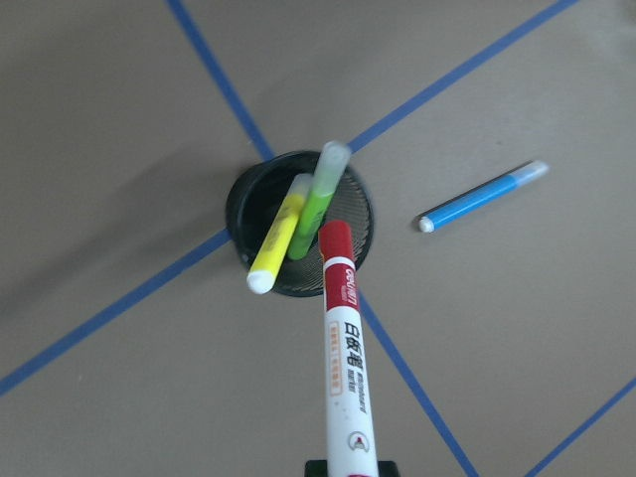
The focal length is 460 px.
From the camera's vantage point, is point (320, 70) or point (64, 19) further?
point (320, 70)

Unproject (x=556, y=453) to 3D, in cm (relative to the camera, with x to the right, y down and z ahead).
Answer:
(26.5, 23.7, 50.9)

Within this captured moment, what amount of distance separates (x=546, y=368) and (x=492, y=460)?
0.113 metres

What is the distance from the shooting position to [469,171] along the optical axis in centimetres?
44.4

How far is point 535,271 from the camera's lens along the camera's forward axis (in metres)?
0.479

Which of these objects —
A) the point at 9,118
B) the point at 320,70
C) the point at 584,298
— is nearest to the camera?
the point at 9,118

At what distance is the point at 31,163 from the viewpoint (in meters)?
0.331

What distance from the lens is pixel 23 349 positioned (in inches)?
13.31

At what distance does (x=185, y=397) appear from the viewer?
37.7cm

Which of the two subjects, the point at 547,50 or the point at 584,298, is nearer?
the point at 547,50

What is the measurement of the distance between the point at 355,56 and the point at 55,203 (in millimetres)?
268

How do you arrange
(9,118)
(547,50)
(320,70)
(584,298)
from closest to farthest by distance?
(9,118) < (320,70) < (547,50) < (584,298)

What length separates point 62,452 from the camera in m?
0.352

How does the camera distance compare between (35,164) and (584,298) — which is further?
(584,298)

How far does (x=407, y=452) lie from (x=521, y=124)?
1.121ft

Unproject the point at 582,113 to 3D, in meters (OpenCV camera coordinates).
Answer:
(0.277, -0.132, 0.481)

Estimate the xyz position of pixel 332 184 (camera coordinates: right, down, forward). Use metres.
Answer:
(0.009, -0.033, 0.270)

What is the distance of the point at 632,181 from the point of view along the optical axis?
0.510m

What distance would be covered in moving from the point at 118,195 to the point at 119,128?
0.050 meters

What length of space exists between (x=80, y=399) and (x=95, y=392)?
1.2 centimetres

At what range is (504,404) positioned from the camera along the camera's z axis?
0.481 m

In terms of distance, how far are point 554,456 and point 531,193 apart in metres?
0.293

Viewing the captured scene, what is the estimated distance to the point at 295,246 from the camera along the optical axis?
32.5 centimetres
